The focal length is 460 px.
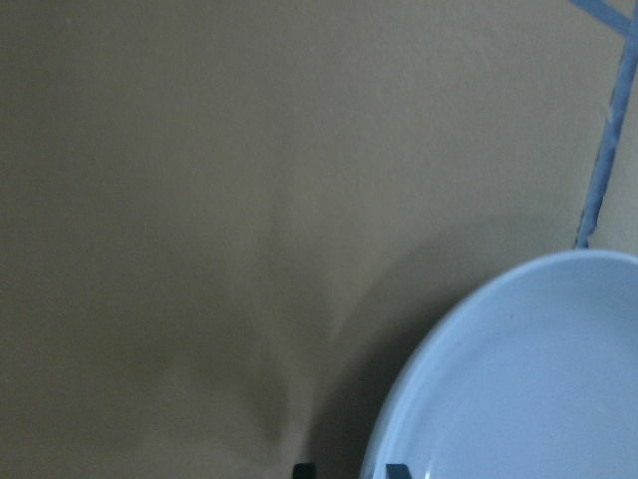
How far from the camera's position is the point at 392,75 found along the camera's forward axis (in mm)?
202

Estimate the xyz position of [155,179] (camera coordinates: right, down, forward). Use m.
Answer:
(-0.061, -0.023, 0.172)

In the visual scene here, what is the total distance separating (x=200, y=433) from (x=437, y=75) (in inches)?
7.06

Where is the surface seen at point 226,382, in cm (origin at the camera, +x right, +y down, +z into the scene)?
(-3.5, 5.3, 17.7)

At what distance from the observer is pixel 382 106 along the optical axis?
20.0 cm

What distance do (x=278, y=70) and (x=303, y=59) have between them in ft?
0.039

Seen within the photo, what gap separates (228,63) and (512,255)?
0.151m

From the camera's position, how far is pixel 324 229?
0.190 meters

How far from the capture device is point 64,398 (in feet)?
0.528

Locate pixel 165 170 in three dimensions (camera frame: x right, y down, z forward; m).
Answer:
(-0.057, -0.027, 0.173)

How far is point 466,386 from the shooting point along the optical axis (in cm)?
20.1

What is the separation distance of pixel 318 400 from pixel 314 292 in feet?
0.142

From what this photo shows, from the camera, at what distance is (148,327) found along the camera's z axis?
170 mm

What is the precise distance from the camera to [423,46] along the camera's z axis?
20.7 centimetres

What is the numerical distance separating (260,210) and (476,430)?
0.437 ft

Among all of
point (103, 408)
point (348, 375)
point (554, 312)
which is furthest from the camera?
point (554, 312)

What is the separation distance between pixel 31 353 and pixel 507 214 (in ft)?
0.663

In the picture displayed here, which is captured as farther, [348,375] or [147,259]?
[348,375]

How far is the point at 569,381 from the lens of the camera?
0.218 m

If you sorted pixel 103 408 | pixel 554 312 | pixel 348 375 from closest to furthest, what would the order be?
pixel 103 408 < pixel 348 375 < pixel 554 312

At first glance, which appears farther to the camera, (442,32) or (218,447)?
(442,32)

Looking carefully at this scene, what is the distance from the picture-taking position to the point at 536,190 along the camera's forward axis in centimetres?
22.2
